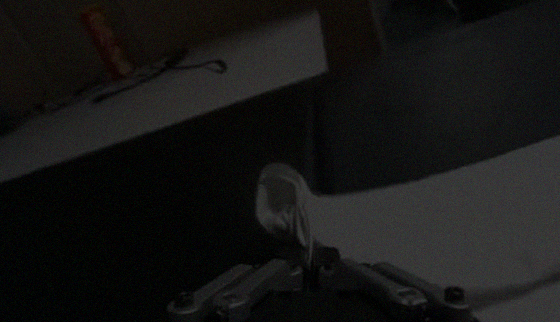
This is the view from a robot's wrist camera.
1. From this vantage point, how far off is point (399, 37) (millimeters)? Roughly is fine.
3126mm
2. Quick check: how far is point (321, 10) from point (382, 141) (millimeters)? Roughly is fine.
854mm
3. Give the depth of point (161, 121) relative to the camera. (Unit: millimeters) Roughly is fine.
751mm
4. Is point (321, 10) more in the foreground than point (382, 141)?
No
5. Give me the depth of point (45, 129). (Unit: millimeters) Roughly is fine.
1085mm
